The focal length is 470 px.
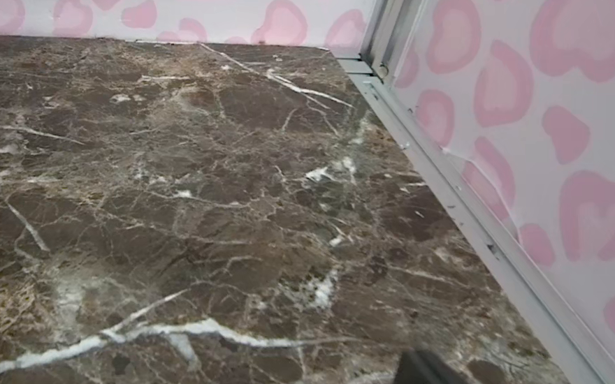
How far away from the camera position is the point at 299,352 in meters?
0.246

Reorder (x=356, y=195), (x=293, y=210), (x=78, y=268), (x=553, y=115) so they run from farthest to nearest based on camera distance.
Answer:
(x=553, y=115) → (x=356, y=195) → (x=293, y=210) → (x=78, y=268)

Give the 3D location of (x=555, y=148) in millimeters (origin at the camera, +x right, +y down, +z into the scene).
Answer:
(169, -34, 406)

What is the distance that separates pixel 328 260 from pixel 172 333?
0.102m

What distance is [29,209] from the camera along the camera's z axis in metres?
0.249

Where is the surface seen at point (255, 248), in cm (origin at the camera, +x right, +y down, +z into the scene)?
(-3.2, 3.0, 28.3)

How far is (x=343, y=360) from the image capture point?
25.2 centimetres

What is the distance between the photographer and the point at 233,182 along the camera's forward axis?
0.316 m

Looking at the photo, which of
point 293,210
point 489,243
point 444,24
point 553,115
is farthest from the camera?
point 444,24

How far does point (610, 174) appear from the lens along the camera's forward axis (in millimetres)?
375

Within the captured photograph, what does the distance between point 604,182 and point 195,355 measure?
292 mm

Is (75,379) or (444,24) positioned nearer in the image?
(75,379)

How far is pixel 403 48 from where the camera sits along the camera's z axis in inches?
21.22

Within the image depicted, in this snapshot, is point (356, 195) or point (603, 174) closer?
point (356, 195)

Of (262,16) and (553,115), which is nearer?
(553,115)

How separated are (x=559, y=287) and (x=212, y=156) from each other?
26.0cm

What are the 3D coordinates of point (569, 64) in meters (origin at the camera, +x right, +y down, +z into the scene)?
(0.175, -0.088, 0.391)

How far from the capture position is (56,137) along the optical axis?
29.8cm

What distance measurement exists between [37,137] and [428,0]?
399mm

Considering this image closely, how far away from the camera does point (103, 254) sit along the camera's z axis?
245mm

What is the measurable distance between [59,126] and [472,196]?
0.336 meters

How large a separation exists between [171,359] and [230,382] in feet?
0.092

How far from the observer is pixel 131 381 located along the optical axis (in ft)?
0.682
